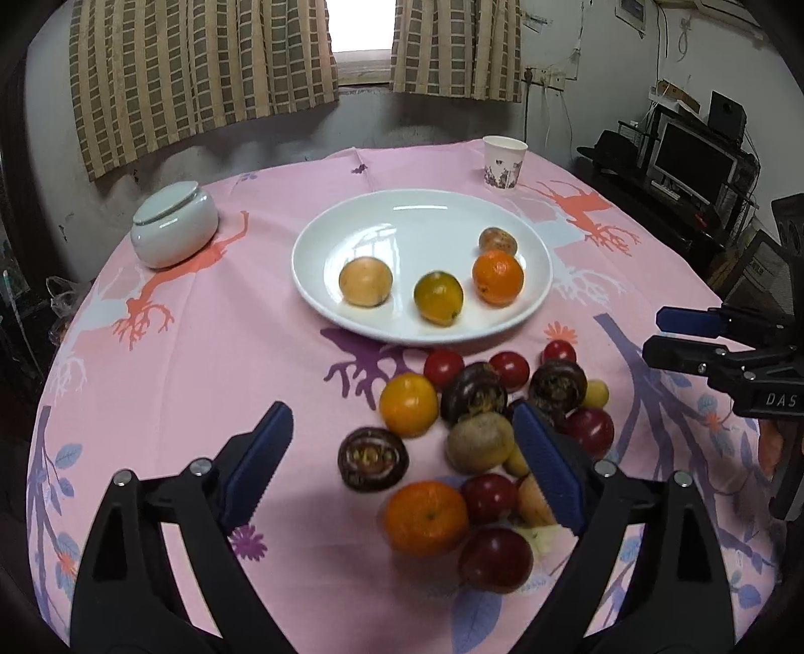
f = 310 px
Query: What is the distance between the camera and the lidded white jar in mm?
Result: 298mm
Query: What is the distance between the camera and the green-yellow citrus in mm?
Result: 233mm
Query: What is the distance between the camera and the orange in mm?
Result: 245mm
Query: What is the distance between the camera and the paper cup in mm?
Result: 411mm
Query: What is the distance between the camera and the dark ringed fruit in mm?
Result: 167mm
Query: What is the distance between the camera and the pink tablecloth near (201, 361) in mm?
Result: 226mm
